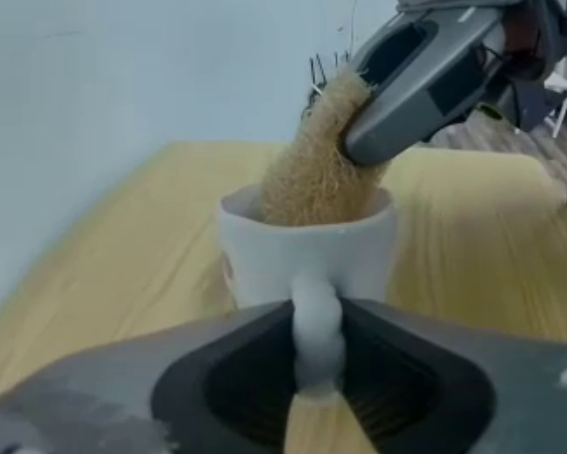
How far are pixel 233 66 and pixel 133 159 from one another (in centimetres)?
41.6

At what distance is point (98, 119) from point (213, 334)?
1.377 feet

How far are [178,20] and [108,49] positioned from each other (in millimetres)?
192

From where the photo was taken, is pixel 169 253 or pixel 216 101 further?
pixel 216 101

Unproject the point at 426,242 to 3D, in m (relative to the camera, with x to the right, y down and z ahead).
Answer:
(0.126, 0.018, 0.218)

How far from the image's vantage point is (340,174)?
112mm

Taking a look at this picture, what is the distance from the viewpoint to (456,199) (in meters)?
0.24

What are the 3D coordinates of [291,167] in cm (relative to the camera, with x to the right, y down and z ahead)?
(0.3, -2.7, 11.7)

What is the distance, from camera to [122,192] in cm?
36.8

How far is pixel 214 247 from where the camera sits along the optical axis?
0.27m

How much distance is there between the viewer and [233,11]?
0.57 metres

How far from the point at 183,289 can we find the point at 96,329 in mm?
93

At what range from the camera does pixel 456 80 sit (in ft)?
0.27

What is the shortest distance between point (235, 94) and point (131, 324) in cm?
65.0

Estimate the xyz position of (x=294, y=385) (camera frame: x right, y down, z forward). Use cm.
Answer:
(0.4, 6.5, 10.4)

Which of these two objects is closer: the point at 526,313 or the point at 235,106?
the point at 526,313

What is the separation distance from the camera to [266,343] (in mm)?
87

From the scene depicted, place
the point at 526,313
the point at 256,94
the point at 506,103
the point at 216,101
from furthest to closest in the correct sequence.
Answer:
1. the point at 256,94
2. the point at 216,101
3. the point at 526,313
4. the point at 506,103

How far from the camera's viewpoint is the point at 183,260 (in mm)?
266

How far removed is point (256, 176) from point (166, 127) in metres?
0.27

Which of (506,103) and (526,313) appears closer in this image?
(506,103)

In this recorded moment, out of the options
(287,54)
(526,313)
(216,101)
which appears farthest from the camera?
(287,54)

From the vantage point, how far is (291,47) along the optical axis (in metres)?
0.99
